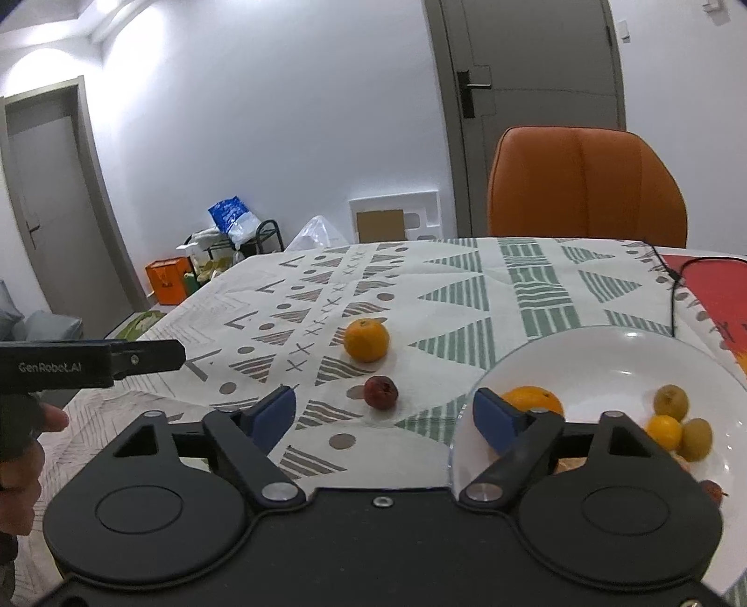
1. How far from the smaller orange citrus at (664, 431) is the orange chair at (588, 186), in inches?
Around 25.7 in
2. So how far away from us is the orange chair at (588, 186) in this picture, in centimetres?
Around 62.7 cm
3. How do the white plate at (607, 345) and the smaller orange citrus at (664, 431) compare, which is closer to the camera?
The smaller orange citrus
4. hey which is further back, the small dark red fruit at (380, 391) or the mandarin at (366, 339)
The mandarin
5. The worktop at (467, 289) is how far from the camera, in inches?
Around 14.3 in
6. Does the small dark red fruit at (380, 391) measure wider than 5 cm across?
No
